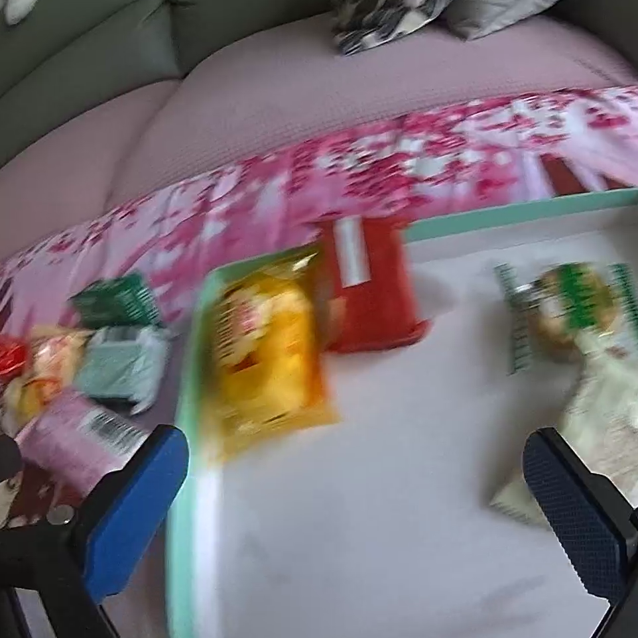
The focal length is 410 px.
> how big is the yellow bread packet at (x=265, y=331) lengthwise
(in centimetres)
About 8.1 centimetres, I think.
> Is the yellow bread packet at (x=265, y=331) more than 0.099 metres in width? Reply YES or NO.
NO
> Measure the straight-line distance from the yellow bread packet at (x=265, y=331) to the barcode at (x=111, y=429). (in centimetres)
Looks like 10.6 centimetres.
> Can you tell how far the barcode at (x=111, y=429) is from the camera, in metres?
The depth is 0.186 metres.
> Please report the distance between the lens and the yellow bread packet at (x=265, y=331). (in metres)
Roughly 0.183 metres.
